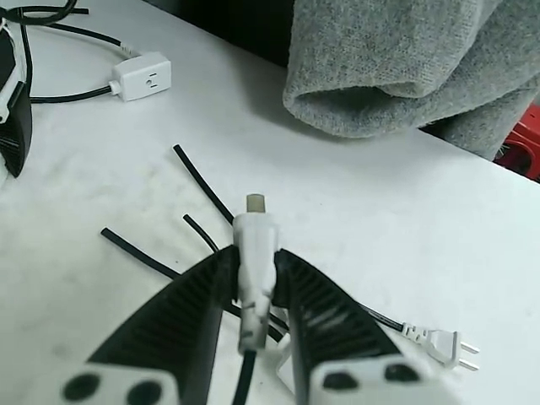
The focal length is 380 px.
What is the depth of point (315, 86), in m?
0.318
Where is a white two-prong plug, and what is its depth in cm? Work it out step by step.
Pixel: (253, 232)
Edge pixels: (238, 274), (274, 272)
Size in pixels = sqrt((274 - 238)^2 + (274 - 272)^2) = 36 px
Physical size: about 1.2 cm
Depth = focal length * physical size / size in pixels = 380 * 1.2 / 36 = 12.7 cm
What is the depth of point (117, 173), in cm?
29.6
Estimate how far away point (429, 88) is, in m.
0.291
